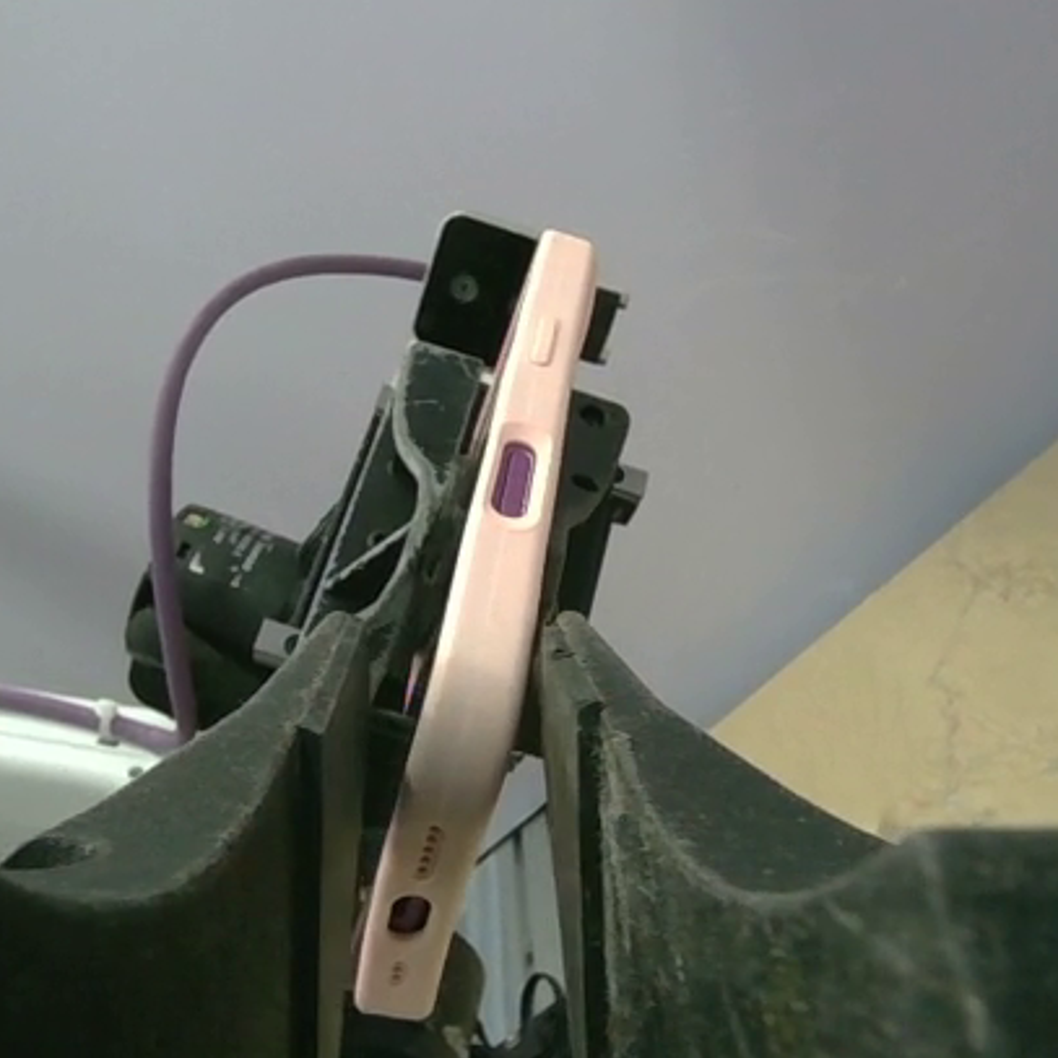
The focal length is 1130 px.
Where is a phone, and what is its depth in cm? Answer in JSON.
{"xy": [471, 682], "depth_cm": 13.6}
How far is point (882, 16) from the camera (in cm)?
62.0
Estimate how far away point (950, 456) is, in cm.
68.0
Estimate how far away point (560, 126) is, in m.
0.636
